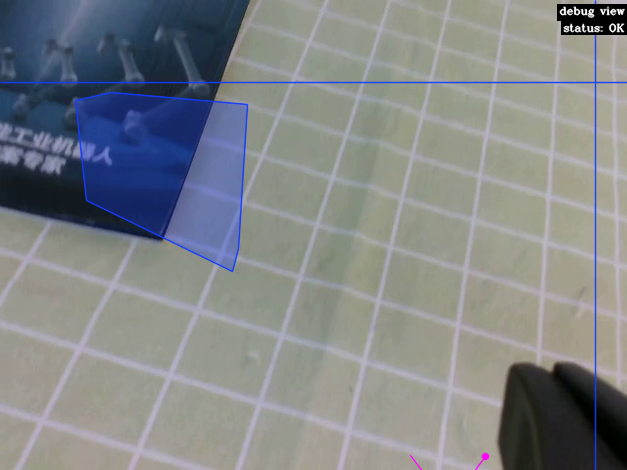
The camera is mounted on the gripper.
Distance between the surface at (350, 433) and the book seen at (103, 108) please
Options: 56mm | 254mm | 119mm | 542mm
254mm
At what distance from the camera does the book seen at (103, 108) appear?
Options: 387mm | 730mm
387mm
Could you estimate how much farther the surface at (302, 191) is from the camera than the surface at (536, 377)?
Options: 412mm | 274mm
274mm
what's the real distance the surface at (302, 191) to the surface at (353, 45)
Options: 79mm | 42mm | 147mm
147mm
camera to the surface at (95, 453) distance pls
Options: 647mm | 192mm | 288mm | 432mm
288mm
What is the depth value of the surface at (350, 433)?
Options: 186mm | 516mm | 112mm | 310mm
310mm
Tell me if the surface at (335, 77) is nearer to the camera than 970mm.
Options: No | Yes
Yes
